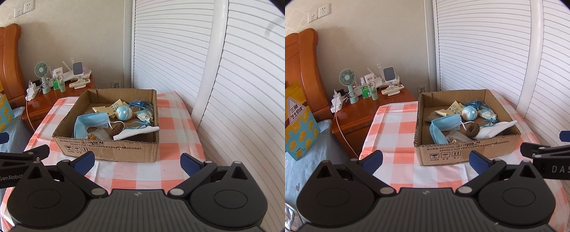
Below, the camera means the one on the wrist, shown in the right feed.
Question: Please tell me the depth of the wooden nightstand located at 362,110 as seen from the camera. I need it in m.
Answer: 0.641 m

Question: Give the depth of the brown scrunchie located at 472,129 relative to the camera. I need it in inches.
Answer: 13.4 in

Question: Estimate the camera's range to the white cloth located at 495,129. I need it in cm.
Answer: 26.7 cm

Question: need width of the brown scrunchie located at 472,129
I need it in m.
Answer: 0.045 m

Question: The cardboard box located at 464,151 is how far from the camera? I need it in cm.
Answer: 27.8 cm

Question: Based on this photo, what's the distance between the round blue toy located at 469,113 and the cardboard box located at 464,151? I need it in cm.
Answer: 14.0 cm

